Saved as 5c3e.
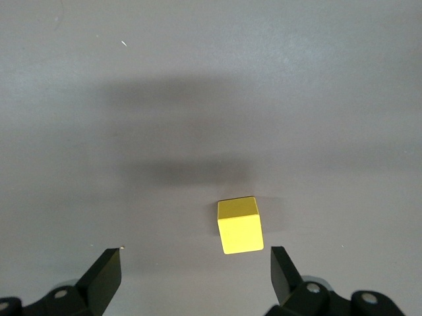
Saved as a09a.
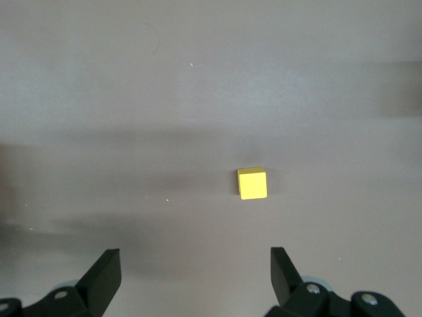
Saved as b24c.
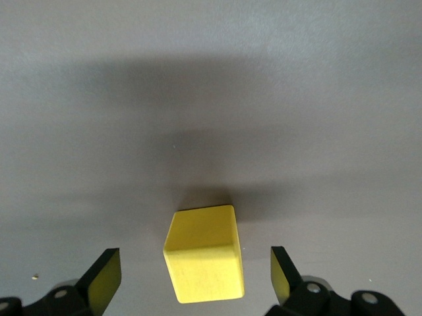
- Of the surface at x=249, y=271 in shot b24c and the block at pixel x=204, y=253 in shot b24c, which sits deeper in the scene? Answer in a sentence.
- Between the surface at x=249, y=271 in shot b24c and the block at pixel x=204, y=253 in shot b24c, the greater distance from the camera belongs to the surface at x=249, y=271 in shot b24c.
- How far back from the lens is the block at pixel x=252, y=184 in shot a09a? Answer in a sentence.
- Looking through the camera, the block at pixel x=252, y=184 in shot a09a is about 18.7 inches away.
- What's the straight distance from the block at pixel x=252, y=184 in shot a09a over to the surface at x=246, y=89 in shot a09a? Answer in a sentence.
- The actual distance between the block at pixel x=252, y=184 in shot a09a and the surface at x=246, y=89 in shot a09a is close to 7.2 inches.
